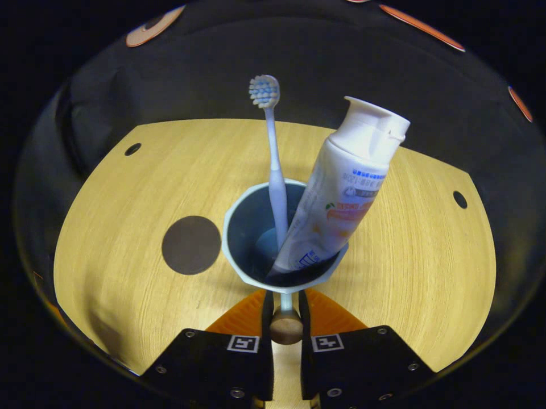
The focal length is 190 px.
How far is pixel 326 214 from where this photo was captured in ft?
0.269

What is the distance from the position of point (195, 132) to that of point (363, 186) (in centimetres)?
46.9

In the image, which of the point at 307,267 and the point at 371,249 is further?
the point at 371,249

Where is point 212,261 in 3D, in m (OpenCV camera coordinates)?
(-0.083, 0.086, 0.226)

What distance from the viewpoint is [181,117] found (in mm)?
425

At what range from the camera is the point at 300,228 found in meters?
0.101

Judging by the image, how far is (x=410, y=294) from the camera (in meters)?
0.176

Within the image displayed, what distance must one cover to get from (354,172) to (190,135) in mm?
462

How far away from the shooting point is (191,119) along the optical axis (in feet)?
1.430

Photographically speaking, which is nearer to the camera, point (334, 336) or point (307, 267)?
point (334, 336)

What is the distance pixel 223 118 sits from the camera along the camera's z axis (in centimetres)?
43.1

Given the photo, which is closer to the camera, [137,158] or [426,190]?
[426,190]

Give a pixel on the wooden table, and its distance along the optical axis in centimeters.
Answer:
(424, 255), 20.7 centimeters

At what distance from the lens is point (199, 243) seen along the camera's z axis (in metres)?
0.241

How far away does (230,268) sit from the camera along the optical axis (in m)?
0.221

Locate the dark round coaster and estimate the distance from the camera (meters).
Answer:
(191, 245), 0.240 meters

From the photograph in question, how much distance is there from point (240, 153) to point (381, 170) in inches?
12.74

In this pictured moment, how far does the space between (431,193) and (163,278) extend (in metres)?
0.520

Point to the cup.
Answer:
(242,238)

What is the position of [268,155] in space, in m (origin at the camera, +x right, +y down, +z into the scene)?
(-0.009, -0.106, 0.339)
